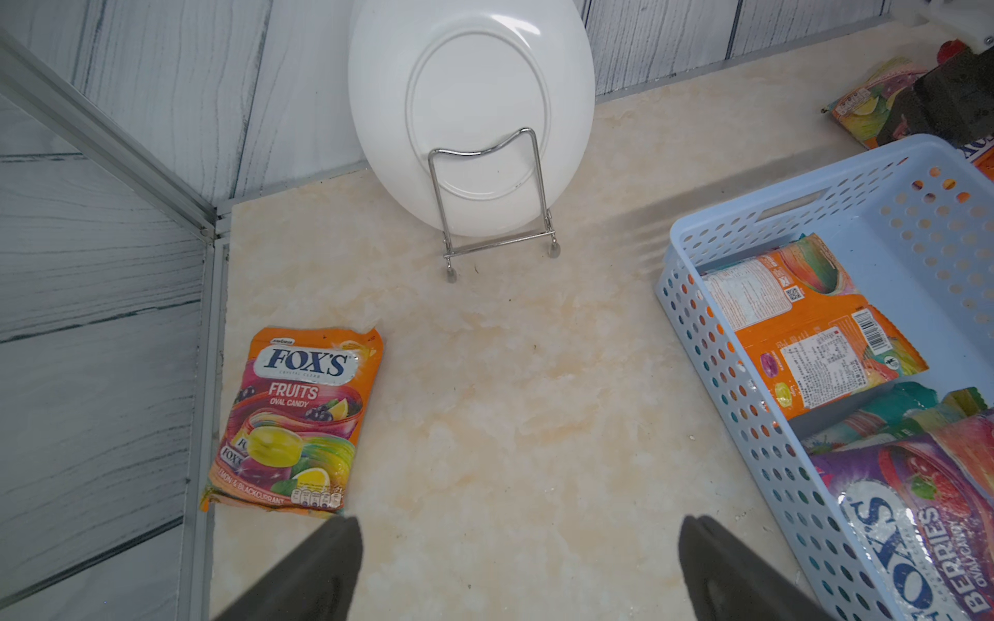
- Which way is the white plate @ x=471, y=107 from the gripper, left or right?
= left
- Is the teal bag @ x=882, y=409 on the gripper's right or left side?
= right
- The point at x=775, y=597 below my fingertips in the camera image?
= yes
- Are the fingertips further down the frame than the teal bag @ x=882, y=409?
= yes
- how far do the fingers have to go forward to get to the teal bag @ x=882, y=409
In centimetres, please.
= 16.1
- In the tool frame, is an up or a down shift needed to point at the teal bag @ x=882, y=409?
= down
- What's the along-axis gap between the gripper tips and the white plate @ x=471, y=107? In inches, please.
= 9.5
